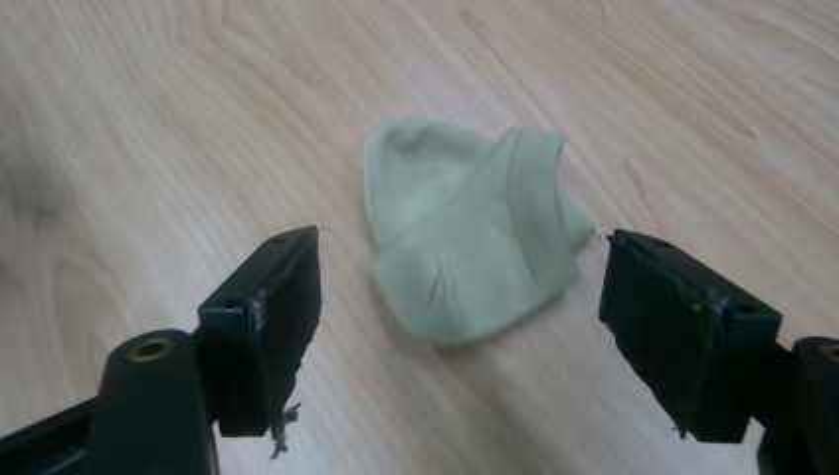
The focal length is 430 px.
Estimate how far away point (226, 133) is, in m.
0.203
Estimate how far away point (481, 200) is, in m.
0.171
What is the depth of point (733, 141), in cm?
19.7
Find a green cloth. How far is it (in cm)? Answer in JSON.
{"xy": [479, 232], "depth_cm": 16.9}
